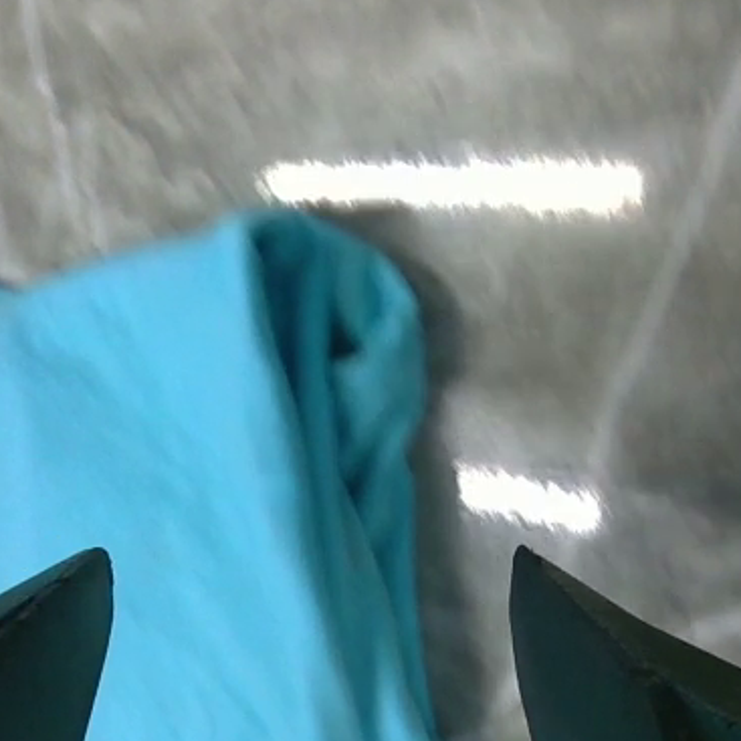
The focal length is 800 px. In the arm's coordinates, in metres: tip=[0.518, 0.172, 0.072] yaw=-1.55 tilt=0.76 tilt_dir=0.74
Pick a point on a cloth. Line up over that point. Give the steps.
Cloth: at (194, 404)
Spot straight below the gripper: (435, 484)
Gap right in the image ≈ -0.051 m
Gap up in the image ≈ 0.019 m
Image right, in the arm's axes = (cos(yaw), sin(yaw)) = (cos(-1.55), sin(-1.55)) = (0.021, -1.000)
Image up, in the arm's axes = (-sin(yaw), cos(yaw)) = (1.000, 0.021)
Move = gap right × image right + gap up × image up = -0.051 × (0.021, -1.000) + 0.019 × (1.000, 0.021) = (0.018, 0.051) m
Goal = tip + move = (0.518, 0.172) + (0.018, 0.051) = (0.536, 0.223) m
Distance to move = √(0.018² + 0.051²) = 0.054 m
Lined up to begin with (within 0.02 m)? 0.054 ≥ 0.02, so no
